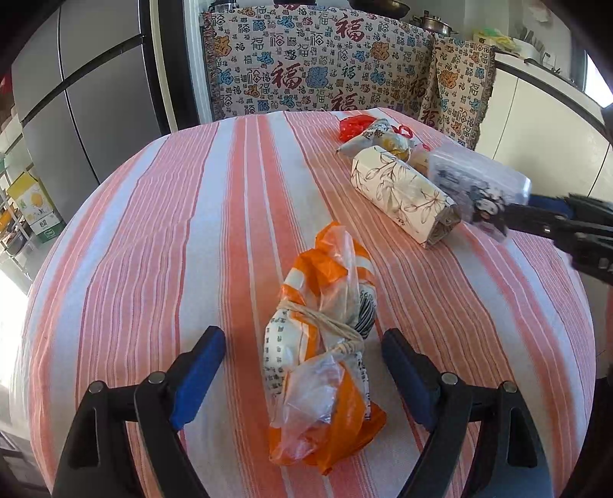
1. need distance the striped tablecloth at [172, 238] to the patterned cover at [317, 61]
Measure in millimeters. No need to be exact. Use a full sentence.
As the crow flies, the striped tablecloth at [172, 238] to the patterned cover at [317, 61] is 893 mm.
2. camera to the patterned cover at [317, 61] distance pls
Measure in millimeters. No need to be exact. Use a full sentence.
The camera is separated from the patterned cover at [317, 61] by 638 mm.
3. Figure out the depth difference between pixel [363, 81] and the closer striped tablecloth at [172, 238]
Measure in millimeters. No need to be exact. Use a full sentence.
With the striped tablecloth at [172, 238] set to zero depth, pixel [363, 81] sits at 559 mm.
4. From the camera, how far is pixel [233, 260] in millimeters? No need to be exact. Tell me briefly.
Pixel [233, 260] has a depth from the camera of 146 mm.
5. Which sits closer to the camera, pixel [453, 208] or pixel [266, 185], in this frame? Use a full sentence.
Out of pixel [453, 208] and pixel [266, 185], closest to the camera is pixel [453, 208].
6. Quick one: depth of pixel [495, 335] in millimeters? No need to be exact. Tell me briefly.
The distance from the camera to pixel [495, 335] is 110 mm.
